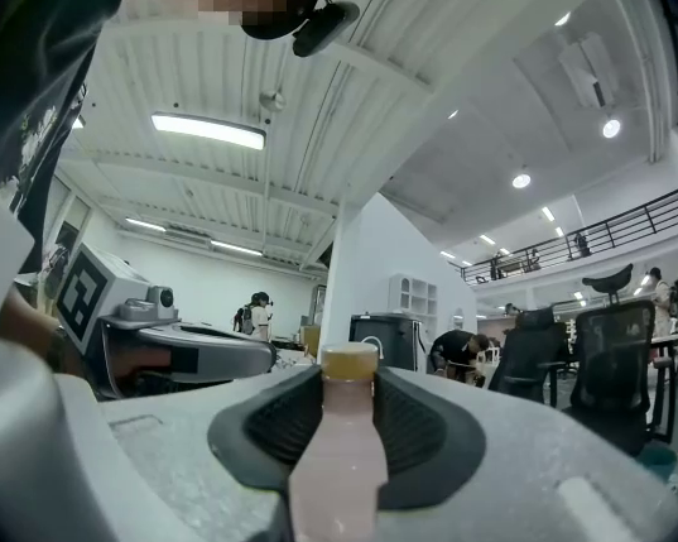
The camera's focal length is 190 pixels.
Pixel (190, 130): more than 9 ft from the lens or not?
A: No
B: Yes
-> A: No
If I'm looking through this camera, how far away is pixel (227, 238)?
A: 24.1 ft
B: 14.1 ft
-> B: 14.1 ft
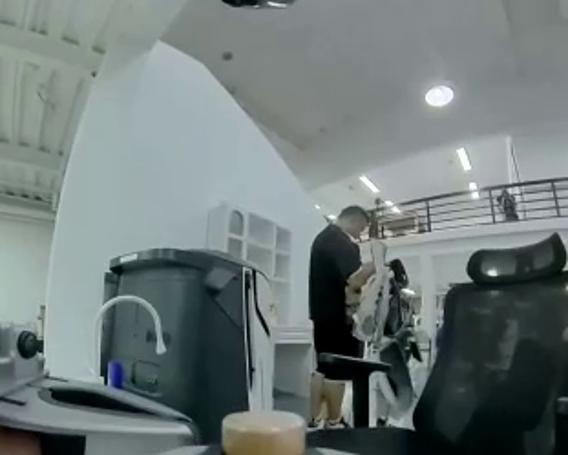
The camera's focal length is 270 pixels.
The grey cabinet at (179, 329): more than 2.3 ft from the lens or not?
A: No
B: Yes
-> B: Yes
If I'm looking through this camera, how far away is pixel (157, 295)?
A: 10.7 ft
B: 1.8 ft
C: 5.9 ft
D: 3.3 ft
-> D: 3.3 ft
